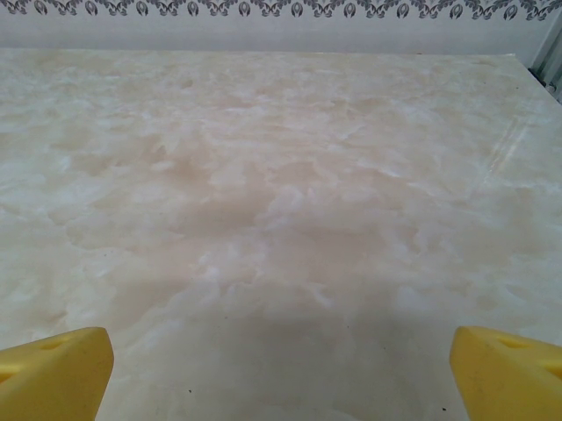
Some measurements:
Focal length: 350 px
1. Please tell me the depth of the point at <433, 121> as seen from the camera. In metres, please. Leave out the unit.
0.313
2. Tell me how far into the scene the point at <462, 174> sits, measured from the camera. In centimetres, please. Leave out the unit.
26.4
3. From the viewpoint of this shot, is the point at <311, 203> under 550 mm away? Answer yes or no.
yes
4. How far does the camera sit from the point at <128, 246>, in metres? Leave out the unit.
0.219
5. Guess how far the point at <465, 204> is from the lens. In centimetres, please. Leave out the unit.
24.3
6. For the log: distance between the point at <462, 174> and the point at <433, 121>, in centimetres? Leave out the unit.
7.3
